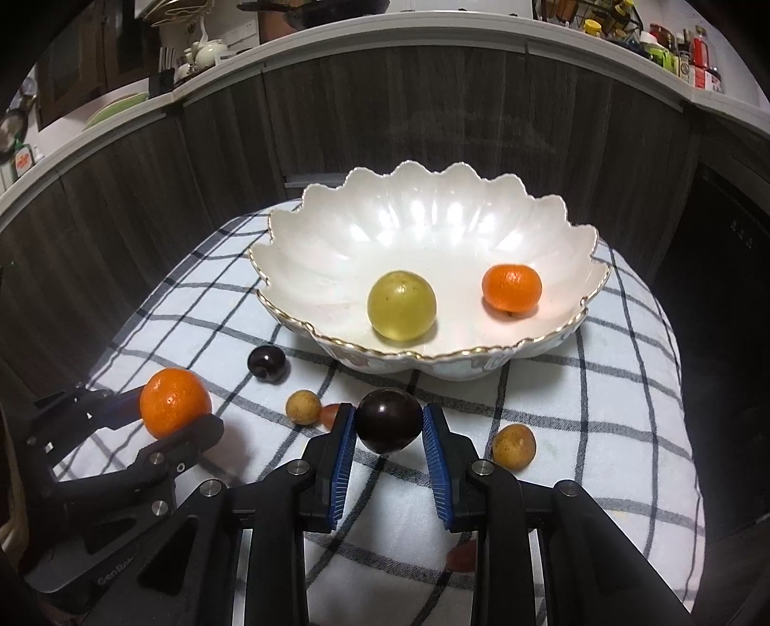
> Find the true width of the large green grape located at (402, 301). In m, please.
Looks like 0.046 metres.
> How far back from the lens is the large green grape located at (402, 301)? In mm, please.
Estimated at 187 millimetres.
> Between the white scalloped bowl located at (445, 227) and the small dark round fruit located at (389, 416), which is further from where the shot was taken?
That would be the white scalloped bowl.
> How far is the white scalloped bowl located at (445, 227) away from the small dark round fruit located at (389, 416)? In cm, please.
The distance is about 26.0 centimetres.
